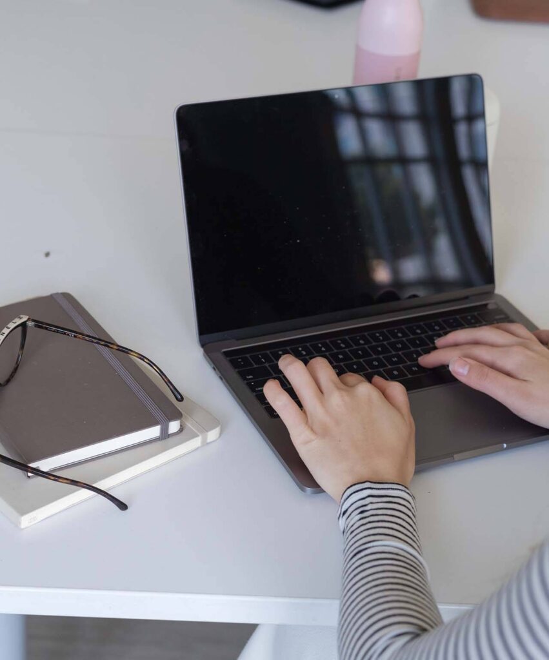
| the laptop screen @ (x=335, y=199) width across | 11 in |
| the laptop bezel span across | 11 in |
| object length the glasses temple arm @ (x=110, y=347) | 6 in |
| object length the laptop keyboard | 10 in |
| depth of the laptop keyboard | 45 in |
